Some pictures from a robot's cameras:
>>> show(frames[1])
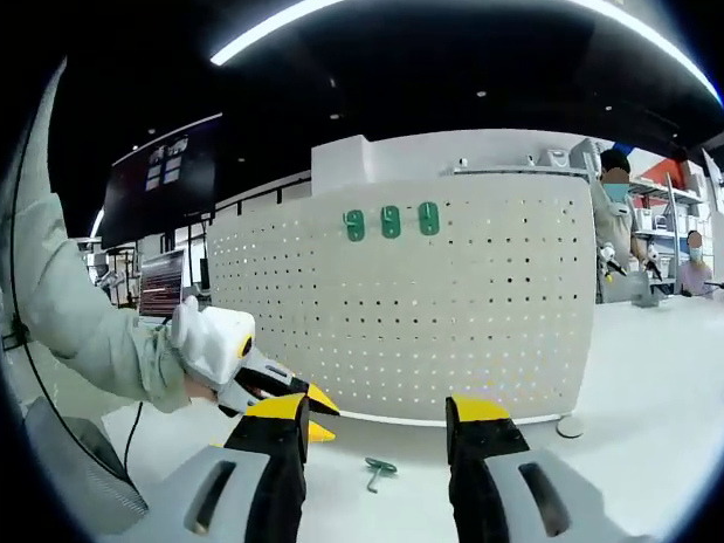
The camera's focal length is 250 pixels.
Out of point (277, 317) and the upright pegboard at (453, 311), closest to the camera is the upright pegboard at (453, 311).
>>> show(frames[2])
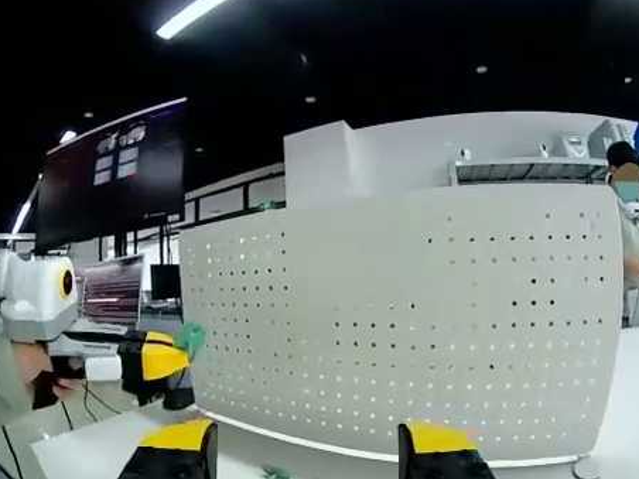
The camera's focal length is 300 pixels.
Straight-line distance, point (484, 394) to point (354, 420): 18 centimeters.
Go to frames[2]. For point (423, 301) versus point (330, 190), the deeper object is point (330, 190).
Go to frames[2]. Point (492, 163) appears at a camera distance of 203 centimeters.
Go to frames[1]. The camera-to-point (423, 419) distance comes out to 33 centimeters.
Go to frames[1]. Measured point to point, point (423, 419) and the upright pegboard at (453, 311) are 18 centimeters apart.
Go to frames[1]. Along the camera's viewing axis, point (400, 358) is 34 centimeters out.
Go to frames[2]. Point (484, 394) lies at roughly 29 centimeters from the camera.
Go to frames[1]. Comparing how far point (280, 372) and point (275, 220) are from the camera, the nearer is point (280, 372).
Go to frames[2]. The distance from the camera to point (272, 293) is 43 centimeters.
